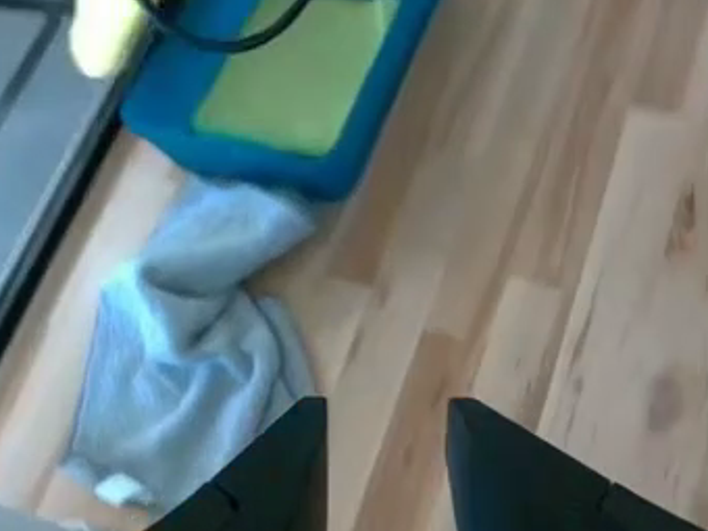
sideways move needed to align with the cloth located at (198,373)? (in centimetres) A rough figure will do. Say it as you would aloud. Left: ten centimetres
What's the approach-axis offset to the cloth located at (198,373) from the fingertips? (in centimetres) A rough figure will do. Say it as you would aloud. Thirty-two centimetres
